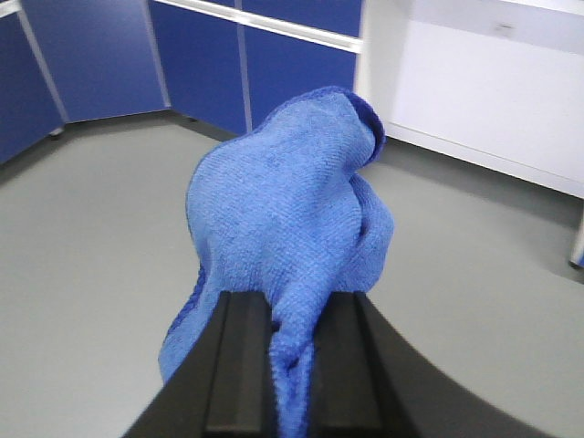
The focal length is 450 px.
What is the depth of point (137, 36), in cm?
161.2
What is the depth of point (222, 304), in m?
0.111
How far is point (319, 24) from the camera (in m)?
1.214
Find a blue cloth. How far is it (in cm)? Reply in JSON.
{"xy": [286, 224], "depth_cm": 12.9}
